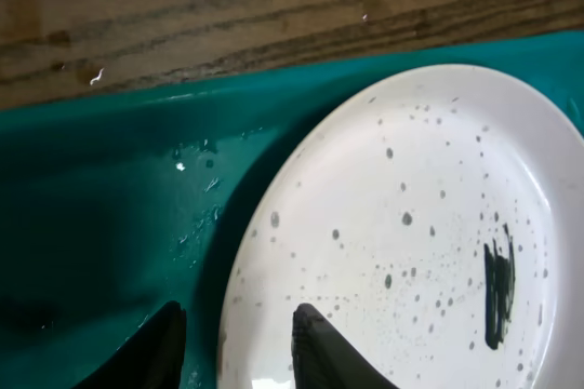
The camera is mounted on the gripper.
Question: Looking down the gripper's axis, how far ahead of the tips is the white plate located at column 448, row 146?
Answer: around 6.4cm

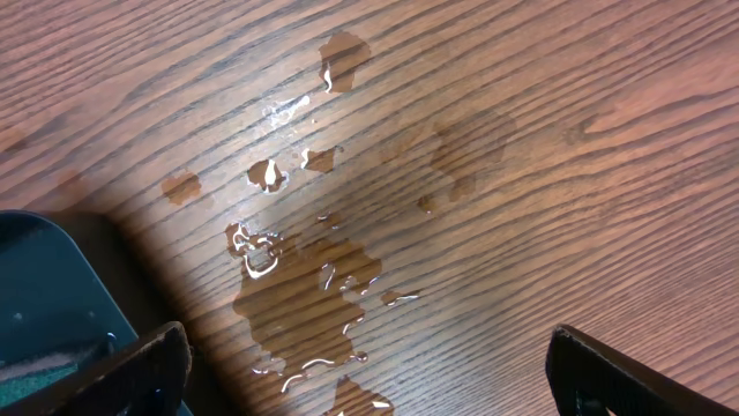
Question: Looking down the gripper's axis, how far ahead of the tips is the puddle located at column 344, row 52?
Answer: around 13.1cm

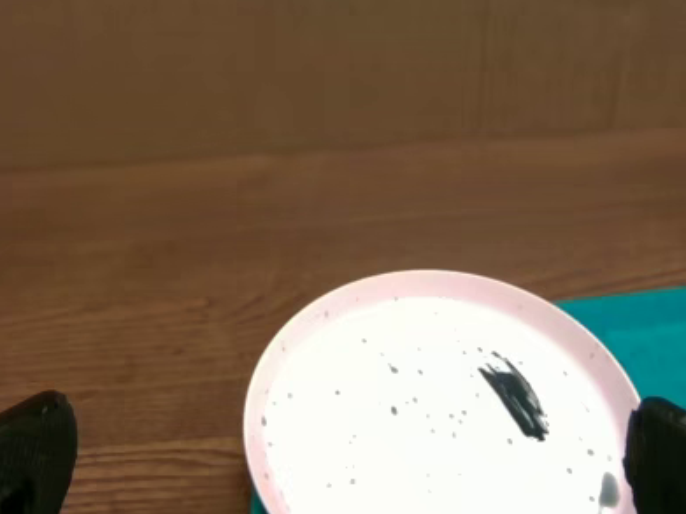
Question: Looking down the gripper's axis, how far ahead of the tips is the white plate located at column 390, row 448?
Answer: around 12.2cm

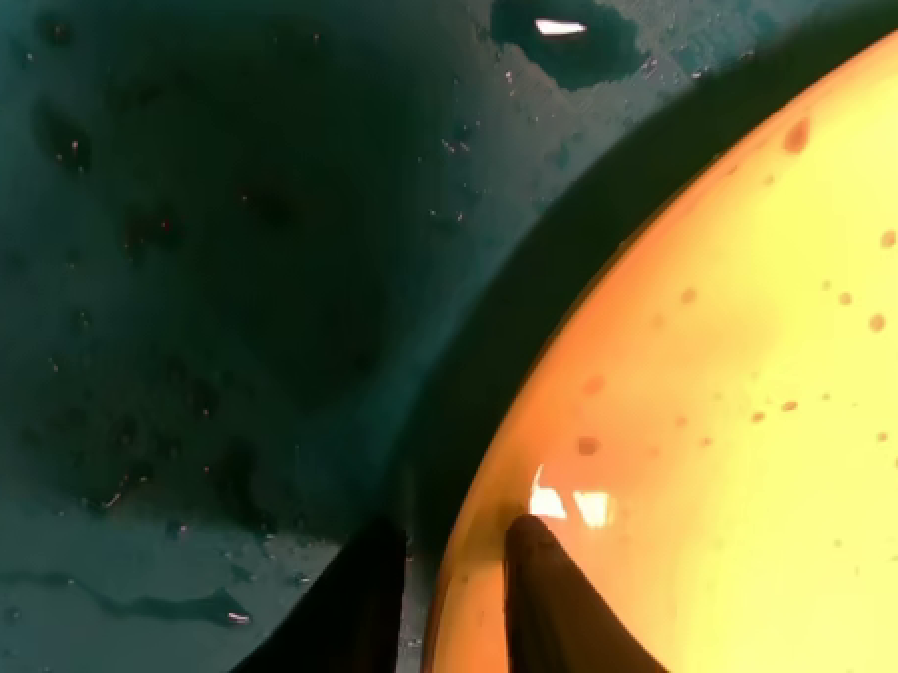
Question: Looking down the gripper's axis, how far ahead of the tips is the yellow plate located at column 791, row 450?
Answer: around 1.2cm

